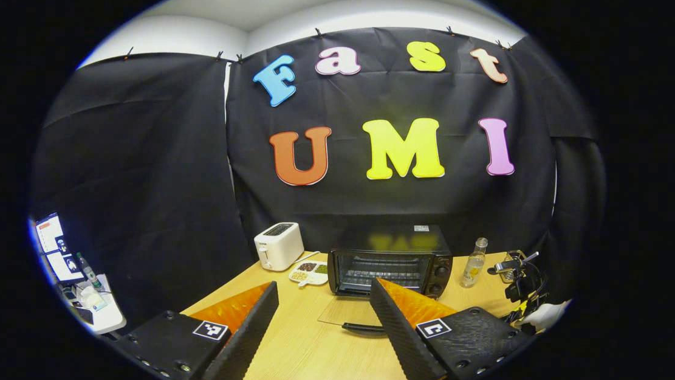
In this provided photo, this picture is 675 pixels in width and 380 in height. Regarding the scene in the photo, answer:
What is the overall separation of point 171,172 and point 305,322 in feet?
2.467

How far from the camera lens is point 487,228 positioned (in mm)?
638

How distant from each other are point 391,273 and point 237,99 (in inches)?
43.32

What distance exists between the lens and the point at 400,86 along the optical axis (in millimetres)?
664

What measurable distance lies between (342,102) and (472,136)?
554 millimetres

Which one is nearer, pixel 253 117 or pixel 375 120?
pixel 375 120

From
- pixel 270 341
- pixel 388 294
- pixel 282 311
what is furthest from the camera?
pixel 282 311

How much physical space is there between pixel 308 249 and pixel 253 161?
0.526 m

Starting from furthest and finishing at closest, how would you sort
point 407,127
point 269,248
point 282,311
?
point 407,127, point 269,248, point 282,311

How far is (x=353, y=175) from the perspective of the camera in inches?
30.10

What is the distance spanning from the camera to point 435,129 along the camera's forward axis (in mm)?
667

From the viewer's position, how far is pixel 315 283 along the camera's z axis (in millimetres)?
533

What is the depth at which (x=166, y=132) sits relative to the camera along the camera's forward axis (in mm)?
513

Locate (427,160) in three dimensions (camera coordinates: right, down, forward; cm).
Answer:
(35.1, -13.3, 69.4)

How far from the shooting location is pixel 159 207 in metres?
0.496

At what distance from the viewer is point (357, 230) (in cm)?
56.7

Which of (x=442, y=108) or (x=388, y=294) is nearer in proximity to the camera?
(x=388, y=294)

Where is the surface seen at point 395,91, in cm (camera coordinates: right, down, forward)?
(24.3, -45.6, 67.6)

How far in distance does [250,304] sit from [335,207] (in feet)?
2.292

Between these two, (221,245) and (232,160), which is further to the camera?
(232,160)

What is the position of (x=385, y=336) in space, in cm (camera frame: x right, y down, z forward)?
(11.9, 37.0, 31.5)

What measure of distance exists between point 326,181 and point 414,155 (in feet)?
1.221

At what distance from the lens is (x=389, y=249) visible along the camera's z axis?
1.412 ft
